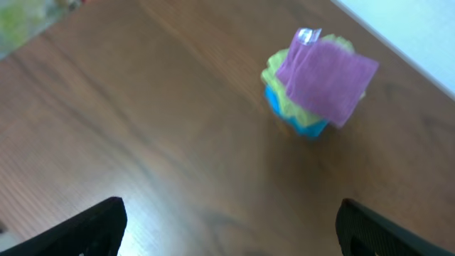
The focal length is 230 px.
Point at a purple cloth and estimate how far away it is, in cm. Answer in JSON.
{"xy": [329, 73], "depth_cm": 37.7}
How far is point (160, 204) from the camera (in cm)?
40.6
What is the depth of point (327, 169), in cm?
45.5
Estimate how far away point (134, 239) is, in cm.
38.8
